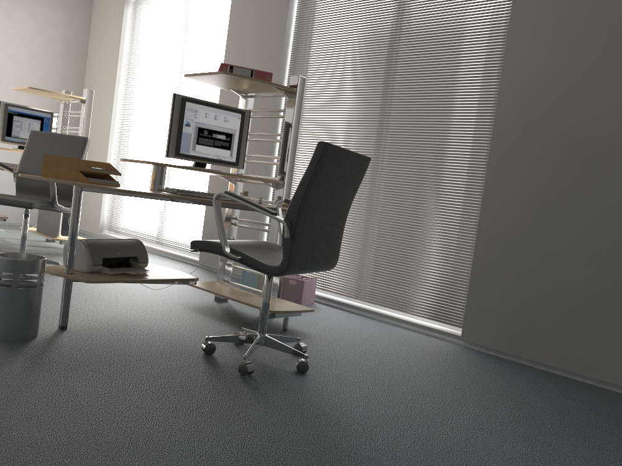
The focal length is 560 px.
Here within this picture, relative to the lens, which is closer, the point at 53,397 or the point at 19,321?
the point at 53,397

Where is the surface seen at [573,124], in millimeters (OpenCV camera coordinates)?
(1517, -631, 3227)

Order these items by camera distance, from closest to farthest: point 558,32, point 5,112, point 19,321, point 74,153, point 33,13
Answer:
1. point 19,321
2. point 558,32
3. point 74,153
4. point 5,112
5. point 33,13

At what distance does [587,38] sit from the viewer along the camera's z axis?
126 inches

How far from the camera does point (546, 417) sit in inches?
95.3

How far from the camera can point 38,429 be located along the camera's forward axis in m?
1.69

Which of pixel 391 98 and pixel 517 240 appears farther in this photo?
pixel 391 98

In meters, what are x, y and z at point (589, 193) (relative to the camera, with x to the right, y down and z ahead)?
(1.57, -0.23, 3.15)

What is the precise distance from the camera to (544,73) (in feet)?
11.0

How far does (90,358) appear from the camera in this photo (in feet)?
7.81

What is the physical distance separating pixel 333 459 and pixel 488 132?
2.57 metres

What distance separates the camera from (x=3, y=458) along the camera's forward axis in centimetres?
150

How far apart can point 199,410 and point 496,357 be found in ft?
6.80

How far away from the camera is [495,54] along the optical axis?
362cm

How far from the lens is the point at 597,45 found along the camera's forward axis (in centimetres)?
316

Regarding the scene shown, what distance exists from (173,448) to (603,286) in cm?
249

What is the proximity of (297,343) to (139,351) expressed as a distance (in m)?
0.78

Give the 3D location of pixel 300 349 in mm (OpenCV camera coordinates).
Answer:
(-51, 596, 2852)

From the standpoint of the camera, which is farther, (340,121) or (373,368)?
(340,121)

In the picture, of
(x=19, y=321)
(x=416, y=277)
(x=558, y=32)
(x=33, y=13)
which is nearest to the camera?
(x=19, y=321)

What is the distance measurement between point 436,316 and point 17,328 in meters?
2.56

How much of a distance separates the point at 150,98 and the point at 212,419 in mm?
5300

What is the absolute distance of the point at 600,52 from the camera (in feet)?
10.3
